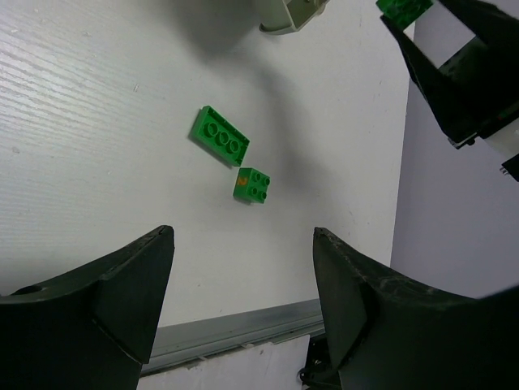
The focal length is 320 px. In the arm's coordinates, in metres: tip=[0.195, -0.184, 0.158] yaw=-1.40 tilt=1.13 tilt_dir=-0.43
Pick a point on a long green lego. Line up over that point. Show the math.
Long green lego: at (212, 132)
Where the gripper would land: (101, 214)
Gap right in the picture ≈ 0.103 m
Gap up in the picture ≈ 0.074 m
Picture right, in the arm's axes = (cos(yaw), sin(yaw)) = (cos(-1.40), sin(-1.40)) = (0.170, -0.985)
Picture up, in the arm's axes = (-sin(yaw), cos(yaw)) = (0.985, 0.170)
Move = gap right × picture right + gap up × picture up = 0.103 × (0.170, -0.985) + 0.074 × (0.985, 0.170) = (0.090, -0.089) m
Goal = tip + move = (0.195, -0.184) + (0.090, -0.089) = (0.285, -0.273) m
Length of the move = √(0.090² + (-0.089)²) = 0.127 m
Lined up before moving (within 0.02 m)? 0.127 ≥ 0.02, so no
